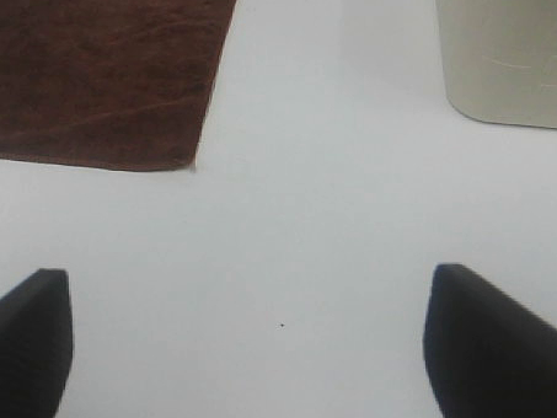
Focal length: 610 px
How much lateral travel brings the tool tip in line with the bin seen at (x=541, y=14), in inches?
right: 7.2 in

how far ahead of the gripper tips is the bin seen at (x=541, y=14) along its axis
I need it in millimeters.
272 mm

